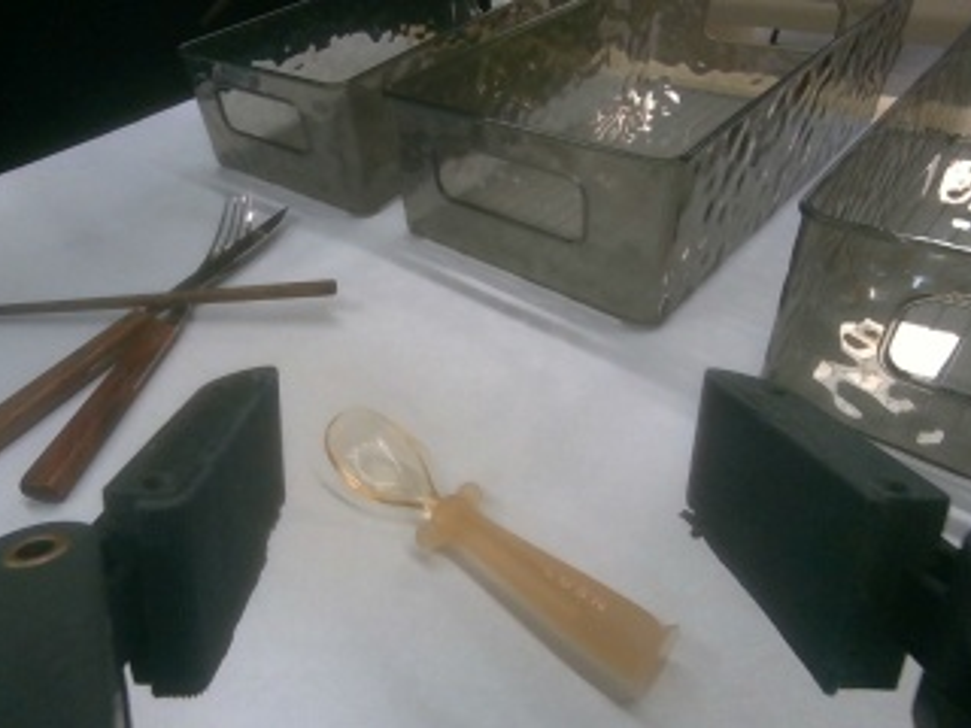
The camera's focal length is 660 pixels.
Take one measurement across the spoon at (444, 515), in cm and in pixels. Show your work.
True span ≈ 13.9 cm
Opposite edges: (329, 430), (656, 673)
Span in the image = √((656 − 329)² + (673 − 430)²) = 407 px
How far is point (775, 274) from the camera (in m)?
0.30
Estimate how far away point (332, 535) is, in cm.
22.1
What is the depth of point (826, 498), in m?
0.07
